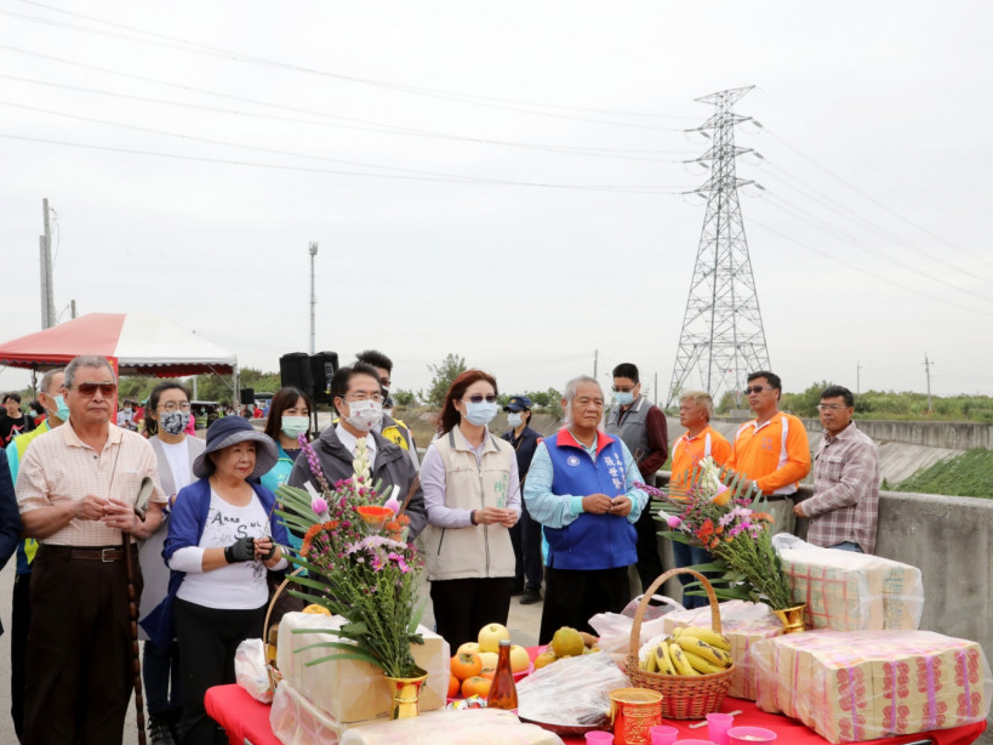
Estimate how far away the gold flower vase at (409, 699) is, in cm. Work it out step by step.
Edges: (406, 677), (406, 718)
Physical size ≈ 10.4 cm
Size in the image = 718 - 677 = 41 px
Focal length ≈ 830 px
Depth = focal length * physical size / size in the image = 830 * 10.4 / 41 = 210.5 cm
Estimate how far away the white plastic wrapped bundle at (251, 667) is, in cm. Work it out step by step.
Edges: (250, 638), (261, 703)
Physical size ≈ 22.9 cm
Size in the image = sqrt((261 - 250)^2 + (703 - 638)^2) = 66 px
Depth = focal length * physical size / size in the image = 830 * 22.9 / 66 = 288.0 cm
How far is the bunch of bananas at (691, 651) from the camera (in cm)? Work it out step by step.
Edges: (638, 655), (730, 649)
Physical size ≈ 29.3 cm
Size in the image = sqrt((730 - 638)^2 + (655 - 649)^2) = 92 px
Depth = focal length * physical size / size in the image = 830 * 29.3 / 92 = 264.3 cm
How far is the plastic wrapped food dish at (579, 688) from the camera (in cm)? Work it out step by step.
Edges: (518, 704), (629, 682)
Physical size ≈ 35.9 cm
Size in the image = sqrt((629 - 518)^2 + (704 - 682)^2) = 113 px
Depth = focal length * physical size / size in the image = 830 * 35.9 / 113 = 263.7 cm
